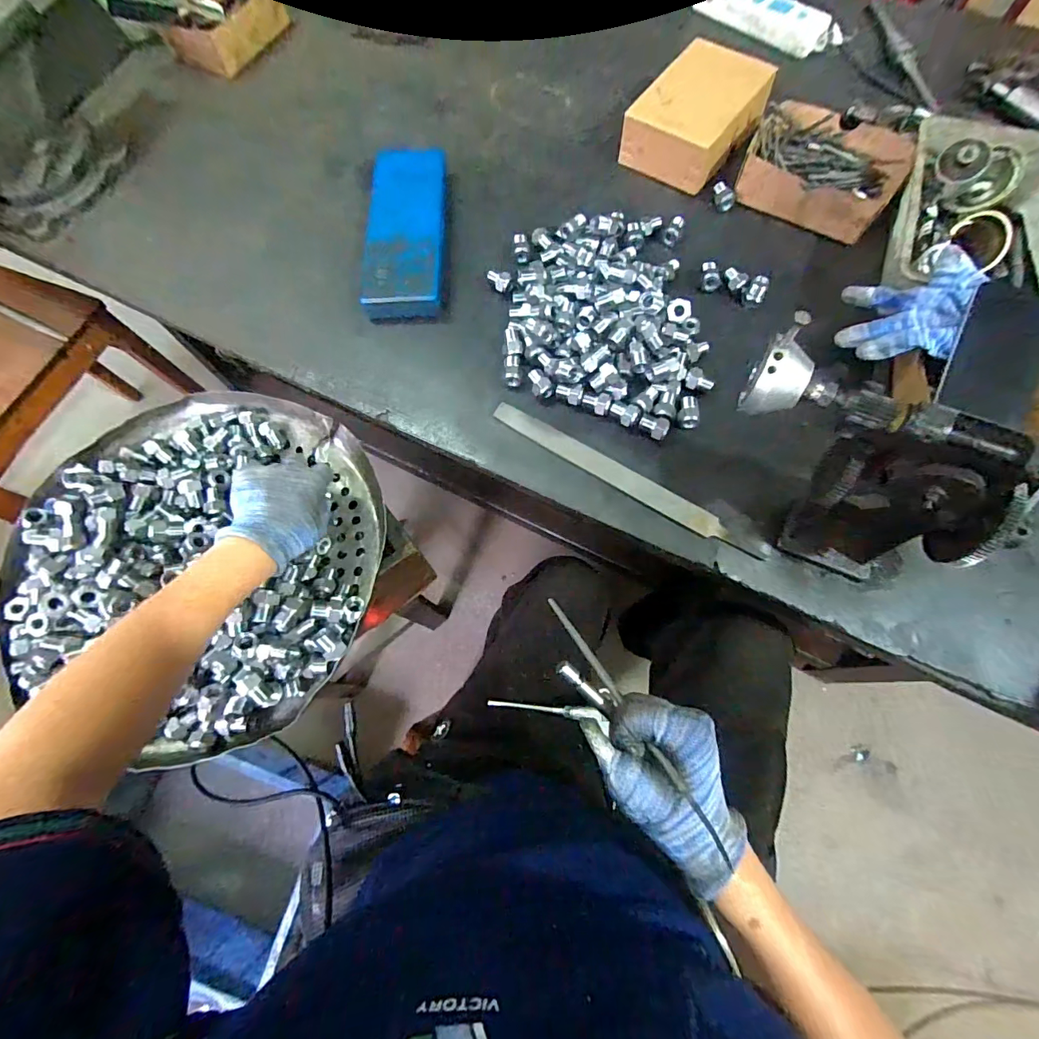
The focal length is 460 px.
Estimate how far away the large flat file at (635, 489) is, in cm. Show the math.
Edges: (495, 417), (766, 541)
Real size ≈ 29.7 cm
Size in the image = sqrt((766 - 495)^2 + (541 - 417)^2) = 298 px
Distance from the camera = focal length * real size / size in the image = 460 * 29.7 / 298 = 45.8 cm
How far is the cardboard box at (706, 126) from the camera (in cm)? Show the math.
Edges: (746, 54), (642, 175)
Real size ≈ 20.2 cm
Size in the image = sqrt((746 - 642)^2 + (175 - 54)^2) = 160 px
Distance from the camera = focal length * real size / size in the image = 460 * 20.2 / 160 = 58.1 cm
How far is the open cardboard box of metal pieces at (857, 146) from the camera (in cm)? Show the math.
Edges: (750, 142), (895, 195)
Real size ≈ 18.8 cm
Size in the image = sqrt((895 - 750)^2 + (195 - 142)^2) = 154 px
Distance from the camera = focal length * real size / size in the image = 460 * 18.8 / 154 = 56.2 cm
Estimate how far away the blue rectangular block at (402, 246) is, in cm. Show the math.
Edges: (403, 149), (402, 321)
Real size ≈ 21.0 cm
Size in the image = sqrt((403 - 402)^2 + (321 - 149)^2) = 172 px
Distance from the camera = focal length * real size / size in the image = 460 * 21.0 / 172 = 56.2 cm
